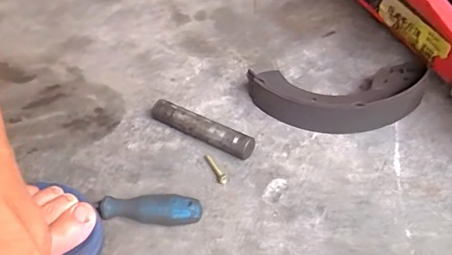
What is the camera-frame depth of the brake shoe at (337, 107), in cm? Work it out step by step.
Edges: (253, 102), (423, 95)
Physical span across the view: about 19.5 cm
Apparent span = sqrt((423 - 253)^2 + (102 - 95)^2) = 170 px
Focal length: about 430 px
Depth = focal length * physical span / apparent span = 430 * 19.5 / 170 = 49.3 cm
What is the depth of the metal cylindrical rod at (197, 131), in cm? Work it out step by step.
Edges: (153, 106), (252, 151)
Physical span across the view: about 12.2 cm
Apparent span = sqrt((252 - 153)^2 + (151 - 106)^2) = 109 px
Depth = focal length * physical span / apparent span = 430 * 12.2 / 109 = 48.1 cm
